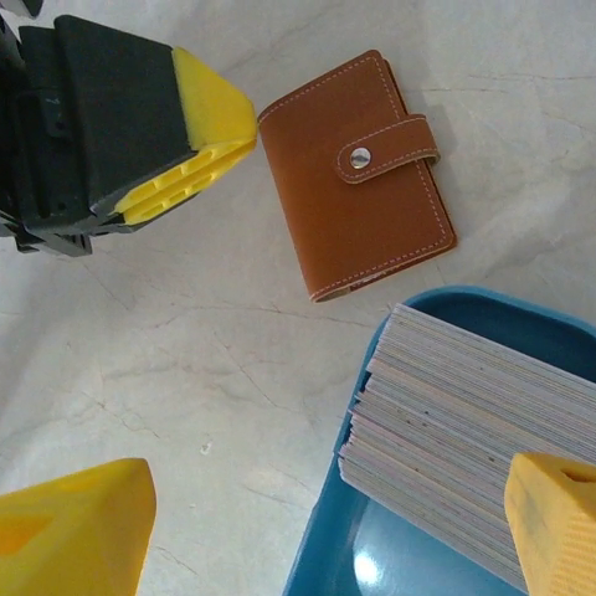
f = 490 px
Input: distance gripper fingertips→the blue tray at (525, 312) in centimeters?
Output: approx. 11.1 centimetres
